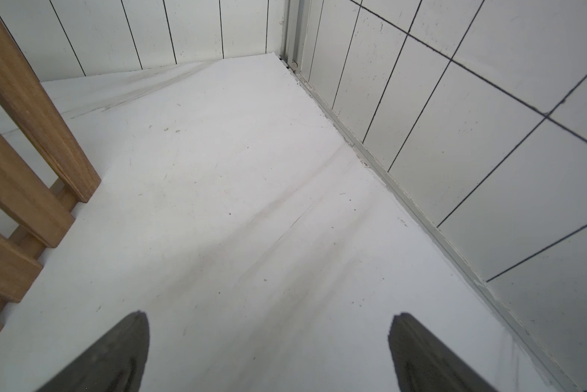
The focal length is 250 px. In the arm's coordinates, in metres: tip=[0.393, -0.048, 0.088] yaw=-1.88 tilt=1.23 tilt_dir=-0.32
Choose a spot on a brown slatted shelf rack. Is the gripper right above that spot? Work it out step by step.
Brown slatted shelf rack: at (0, 86)
Going straight down, the gripper lands at: (265, 367)
Gap right in the picture: about -0.151 m
Gap up in the picture: about 0.098 m
Picture right, in the arm's axes = (cos(yaw), sin(yaw)) = (cos(-1.88), sin(-1.88)) = (-0.304, -0.953)
Picture up, in the arm's axes = (-sin(yaw), cos(yaw)) = (0.953, -0.304)
Move = gap right * picture right + gap up * picture up = -0.151 * (-0.304, -0.953) + 0.098 * (0.953, -0.304) = (0.139, 0.114) m
Goal = tip + move = (0.393, -0.048) + (0.139, 0.114) = (0.532, 0.066) m
Distance to move = sqrt(0.139^2 + 0.114^2) = 0.180 m
Lined up (within 0.02 m)? 0.180 >= 0.02, so no
